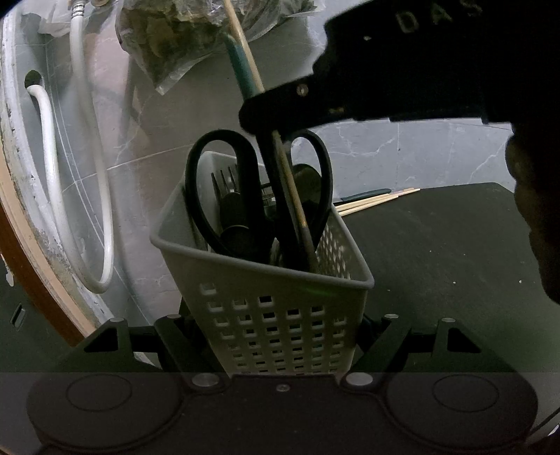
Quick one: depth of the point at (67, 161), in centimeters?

34.5

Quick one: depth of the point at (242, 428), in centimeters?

4.3

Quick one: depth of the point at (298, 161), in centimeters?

42.5

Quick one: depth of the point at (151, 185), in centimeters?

40.9

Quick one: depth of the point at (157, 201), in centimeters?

42.9

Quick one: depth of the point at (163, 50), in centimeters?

19.6

